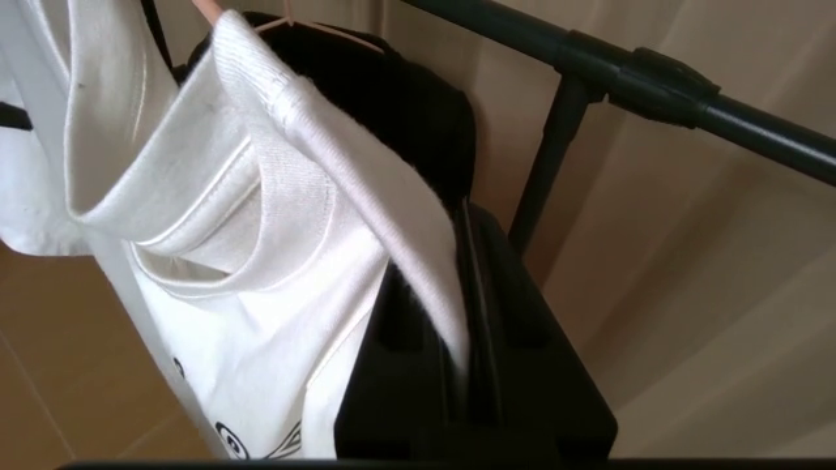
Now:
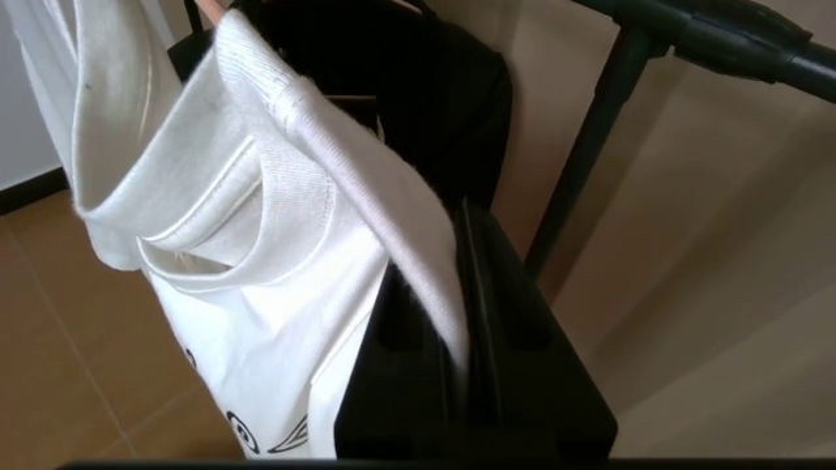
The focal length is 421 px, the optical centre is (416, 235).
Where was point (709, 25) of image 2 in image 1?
[636, 77]
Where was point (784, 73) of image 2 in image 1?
[701, 120]
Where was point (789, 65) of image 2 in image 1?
[704, 113]
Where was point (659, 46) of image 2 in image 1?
[595, 94]
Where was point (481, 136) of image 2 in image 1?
[447, 167]
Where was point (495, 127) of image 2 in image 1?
[461, 158]
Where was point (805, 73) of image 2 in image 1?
[717, 121]
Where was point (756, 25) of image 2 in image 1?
[674, 79]
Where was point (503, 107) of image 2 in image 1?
[468, 139]
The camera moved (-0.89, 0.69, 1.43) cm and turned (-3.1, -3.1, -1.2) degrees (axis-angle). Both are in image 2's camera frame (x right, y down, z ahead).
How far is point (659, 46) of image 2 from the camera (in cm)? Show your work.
In image 1: (595, 94)
Lens distortion: small
Without the rotation = (595, 94) rotated by (3.1, 3.1, 1.2) degrees = (630, 68)
Parallax in x = 630 - 659 = -29 px
Pixels from centre = 630 - 416 = 214 px
Depth = (focal length · move right - pixels from centre · move ahead) / parallax = (421 · (-0.89) - 214 · 1.43) / (-29) = (-374.69 - 306.02) / (-29) = -680.71 / (-29) = 23.5 cm
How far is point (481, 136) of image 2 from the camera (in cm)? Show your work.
In image 1: (447, 167)
Lens distortion: small
Without the rotation = (447, 167) rotated by (3.1, 3.1, 1.2) degrees = (472, 144)
Parallax in x = 472 - 481 = -9 px, too small to triangulate
Depth ≈ 54.1 cm
